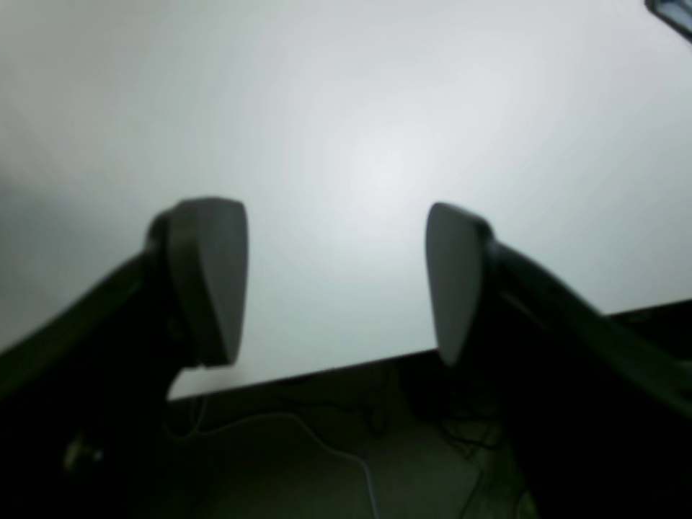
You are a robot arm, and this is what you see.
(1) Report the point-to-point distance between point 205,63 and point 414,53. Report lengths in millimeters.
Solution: around 128 millimetres
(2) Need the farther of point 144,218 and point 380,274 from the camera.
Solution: point 380,274
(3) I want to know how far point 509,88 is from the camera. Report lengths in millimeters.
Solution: around 271 millimetres
